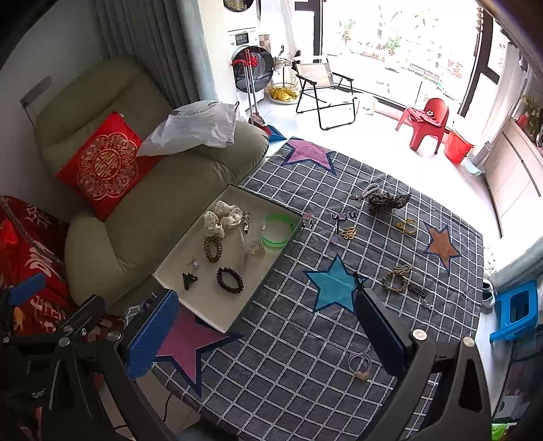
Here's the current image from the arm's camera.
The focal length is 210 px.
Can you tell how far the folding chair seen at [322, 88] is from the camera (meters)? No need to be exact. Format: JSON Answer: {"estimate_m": 1.61}
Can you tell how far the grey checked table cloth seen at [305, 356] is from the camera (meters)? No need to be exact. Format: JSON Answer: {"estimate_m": 0.33}
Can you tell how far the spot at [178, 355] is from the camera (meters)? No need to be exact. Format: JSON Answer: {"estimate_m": 0.34}
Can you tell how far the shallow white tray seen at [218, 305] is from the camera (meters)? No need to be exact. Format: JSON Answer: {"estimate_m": 0.39}
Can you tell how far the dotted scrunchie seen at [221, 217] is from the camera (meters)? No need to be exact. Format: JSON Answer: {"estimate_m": 0.48}
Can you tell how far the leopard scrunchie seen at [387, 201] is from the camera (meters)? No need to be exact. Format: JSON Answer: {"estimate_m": 0.45}
